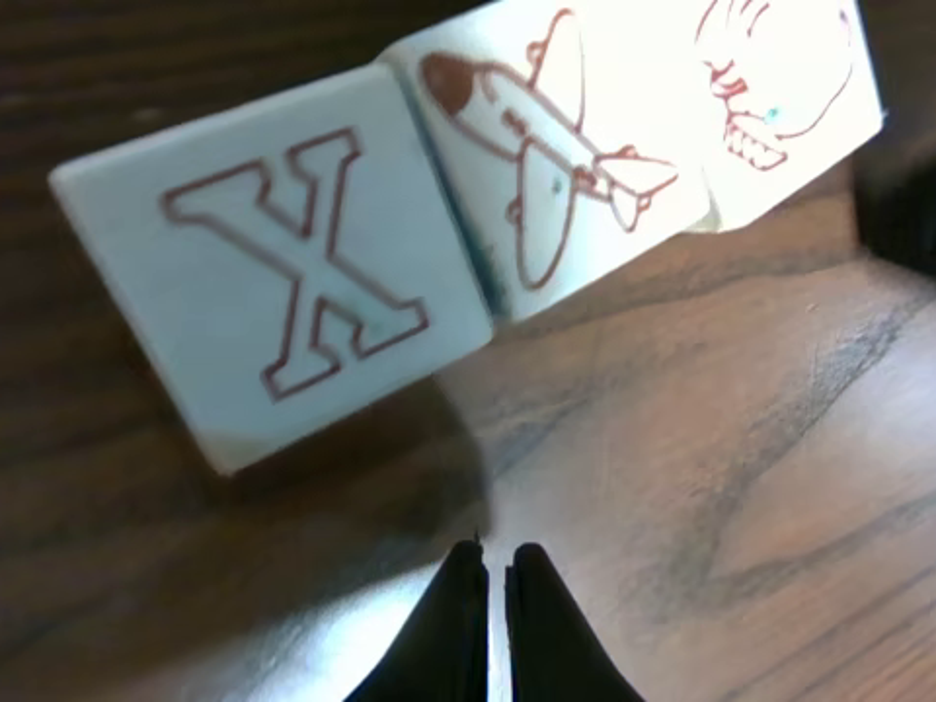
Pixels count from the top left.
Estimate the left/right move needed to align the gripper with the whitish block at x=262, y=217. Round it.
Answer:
2 centimeters left
